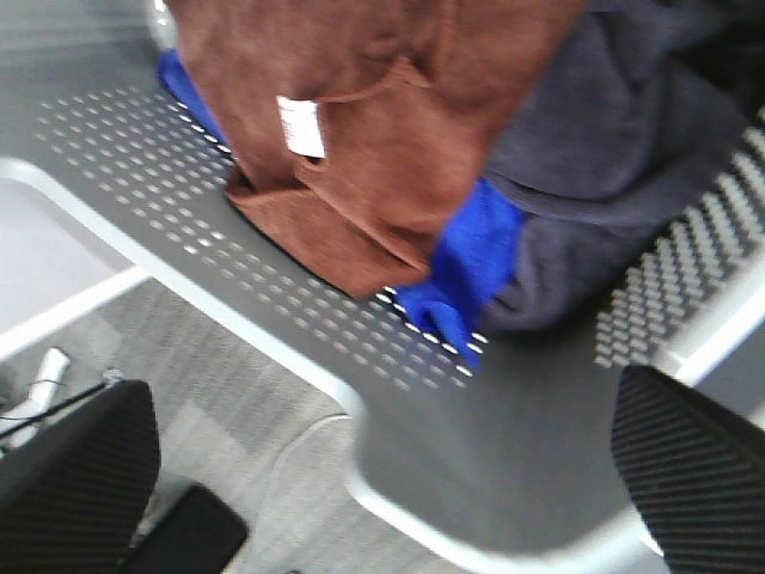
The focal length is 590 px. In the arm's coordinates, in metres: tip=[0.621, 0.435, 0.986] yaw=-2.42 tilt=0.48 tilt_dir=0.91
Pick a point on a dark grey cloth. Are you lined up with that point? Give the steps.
Dark grey cloth: at (610, 154)
Where the gripper would land: (554, 182)
Offset right in the picture ~ 0.021 m
Offset up in the picture ~ 0.016 m
Picture right, in the arm's axes = (cos(yaw), sin(yaw)) = (cos(-2.42), sin(-2.42)) = (-0.751, -0.661)
Picture up, in the arm's axes = (-sin(yaw), cos(yaw)) = (0.661, -0.751)
Move = offset right * picture right + offset up * picture up = 0.021 * (-0.751, -0.661) + 0.016 * (0.661, -0.751) = (-0.005, -0.026) m
Goal = tip + move = (0.621, 0.435) + (-0.005, -0.026) = (0.616, 0.409) m
Length of the move = sqrt((-0.005)**2 + (-0.026)**2) = 0.026 m
Lined up (within 0.02 m)? 0.026 >= 0.02, so no
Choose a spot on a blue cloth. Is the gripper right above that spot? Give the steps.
Blue cloth: at (472, 262)
Where the gripper would land: (554, 182)
Offset right in the picture ~ -0.033 m
Offset up in the picture ~ -0.048 m
Picture right, in the arm's axes = (cos(yaw), sin(yaw)) = (cos(-2.42), sin(-2.42)) = (-0.751, -0.661)
Picture up, in the arm's axes = (-sin(yaw), cos(yaw)) = (0.661, -0.751)
Move = offset right * picture right + offset up * picture up = -0.033 * (-0.751, -0.661) + (-0.048) * (0.661, -0.751) = (-0.007, 0.058) m
Goal = tip + move = (0.621, 0.435) + (-0.007, 0.058) = (0.614, 0.493) m
Length of the move = sqrt((-0.007)**2 + 0.058**2) = 0.058 m
Lined up (within 0.02 m)? 0.058 >= 0.02, so no
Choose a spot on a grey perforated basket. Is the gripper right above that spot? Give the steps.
Grey perforated basket: at (142, 154)
Where the gripper would land: (554, 182)
Offset right in the picture ~ -0.207 m
Offset up in the picture ~ -0.008 m (as if seen from straight overhead; perspective puts the point's pixel above the landing spot)
Picture right, in the arm's axes = (cos(yaw), sin(yaw)) = (cos(-2.42), sin(-2.42)) = (-0.751, -0.661)
Picture up, in the arm's axes = (-sin(yaw), cos(yaw)) = (0.661, -0.751)
Move = offset right * picture right + offset up * picture up = -0.207 * (-0.751, -0.661) + (-0.008) * (0.661, -0.751) = (0.150, 0.143) m
Goal = tip + move = (0.621, 0.435) + (0.150, 0.143) = (0.771, 0.578) m
Length of the move = sqrt(0.150**2 + 0.143**2) = 0.207 m
Lined up (within 0.02 m)? 0.207 >= 0.02, so no
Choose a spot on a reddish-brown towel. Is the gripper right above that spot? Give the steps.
Reddish-brown towel: at (357, 121)
Where the gripper would land: (554, 182)
Offset right in the picture ~ -0.093 m
Offset up in the picture ~ 0.018 m
Picture right, in the arm's axes = (cos(yaw), sin(yaw)) = (cos(-2.42), sin(-2.42)) = (-0.751, -0.661)
Picture up, in the arm's axes = (-sin(yaw), cos(yaw)) = (0.661, -0.751)
Move = offset right * picture right + offset up * picture up = -0.093 * (-0.751, -0.661) + 0.018 * (0.661, -0.751) = (0.082, 0.048) m
Goal = tip + move = (0.621, 0.435) + (0.082, 0.048) = (0.703, 0.483) m
Length of the move = sqrt(0.082**2 + 0.048**2) = 0.095 m
Lined up (within 0.02 m)? 0.095 >= 0.02, so no
